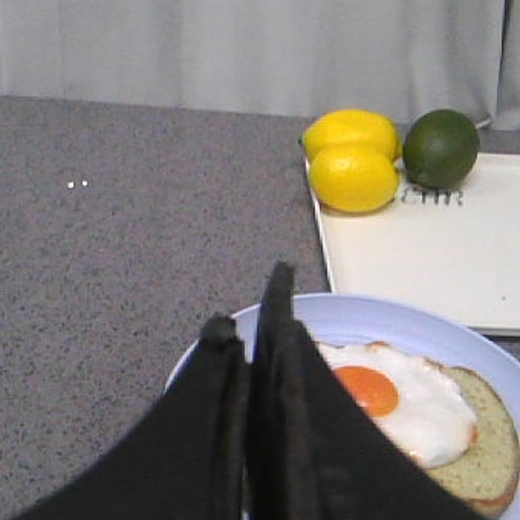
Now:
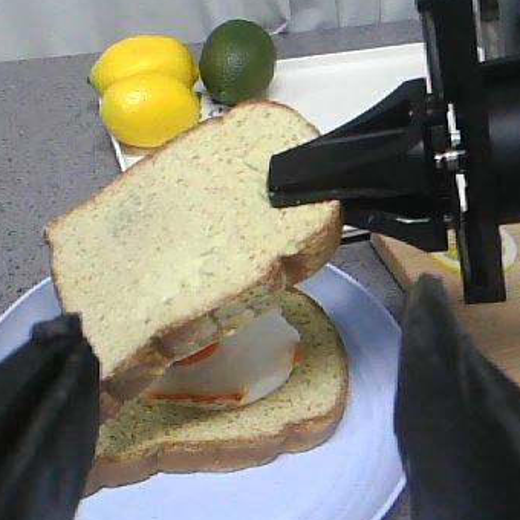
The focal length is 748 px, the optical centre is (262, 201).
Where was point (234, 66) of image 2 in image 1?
[438, 152]
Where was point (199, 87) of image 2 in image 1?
[399, 165]
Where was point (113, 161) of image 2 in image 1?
[310, 217]
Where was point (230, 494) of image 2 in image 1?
out of view
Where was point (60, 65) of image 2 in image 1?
[272, 122]
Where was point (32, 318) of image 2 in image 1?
hidden
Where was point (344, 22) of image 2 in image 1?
out of view
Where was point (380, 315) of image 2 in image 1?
out of view
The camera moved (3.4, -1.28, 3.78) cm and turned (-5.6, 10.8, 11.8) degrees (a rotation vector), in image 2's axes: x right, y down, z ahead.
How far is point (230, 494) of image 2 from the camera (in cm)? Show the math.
Same point in image 1: out of view, so can't triangulate
Depth ≈ 34.9 cm
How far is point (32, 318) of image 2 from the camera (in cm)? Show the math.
Same point in image 1: hidden, so can't triangulate
Depth ≈ 40.9 cm
